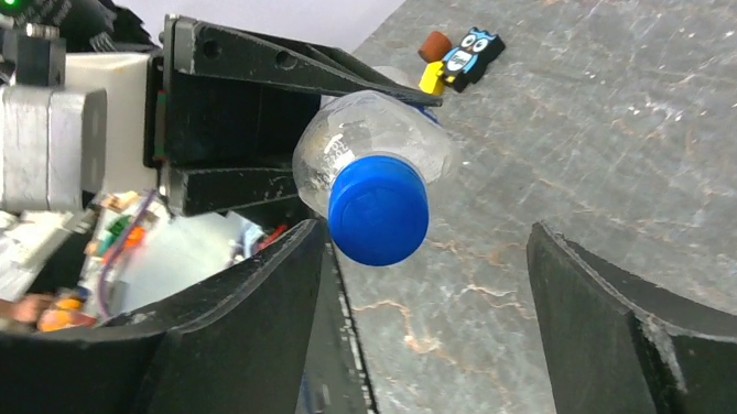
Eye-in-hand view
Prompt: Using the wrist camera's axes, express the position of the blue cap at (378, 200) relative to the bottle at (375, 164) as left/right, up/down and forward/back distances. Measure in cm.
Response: Right: 0.1 cm; down: 1.0 cm; back: 0.4 cm.

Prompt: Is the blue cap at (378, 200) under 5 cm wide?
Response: Yes.

